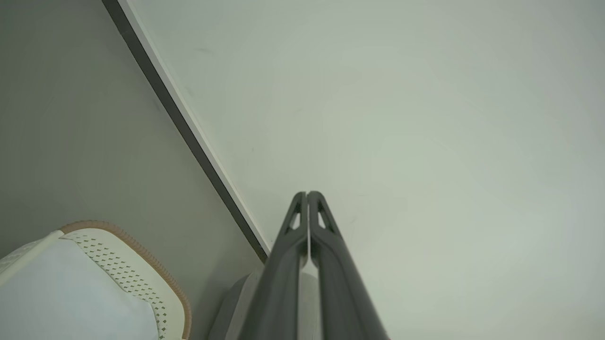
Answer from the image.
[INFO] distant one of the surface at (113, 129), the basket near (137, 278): the surface at (113, 129)
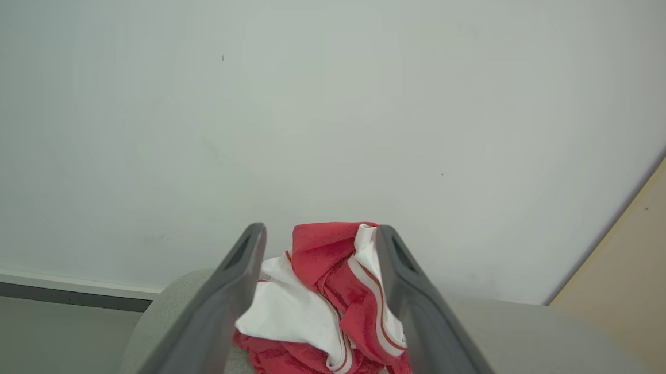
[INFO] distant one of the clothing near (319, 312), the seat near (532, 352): the seat
